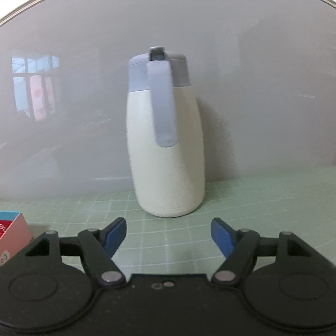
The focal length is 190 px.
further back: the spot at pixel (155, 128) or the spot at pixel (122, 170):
spot at pixel (122, 170)
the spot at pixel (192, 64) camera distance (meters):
0.346
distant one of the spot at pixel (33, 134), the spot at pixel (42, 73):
spot at pixel (33, 134)
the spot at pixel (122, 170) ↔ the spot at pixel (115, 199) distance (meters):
0.069
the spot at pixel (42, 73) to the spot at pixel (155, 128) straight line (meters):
0.350
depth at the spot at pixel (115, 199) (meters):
0.394
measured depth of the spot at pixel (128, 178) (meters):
0.434
